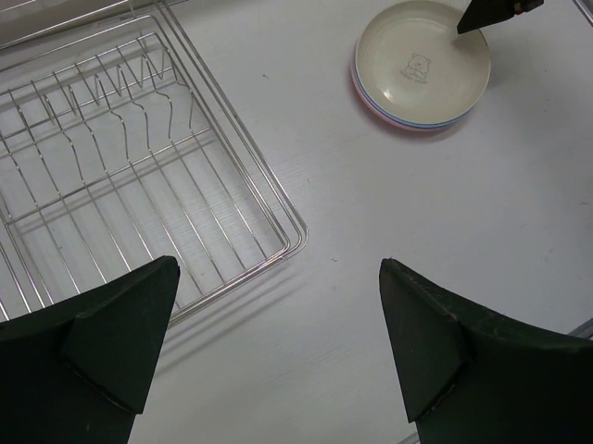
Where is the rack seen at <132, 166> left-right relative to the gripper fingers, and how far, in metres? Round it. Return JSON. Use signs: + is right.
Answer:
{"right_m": -0.21}
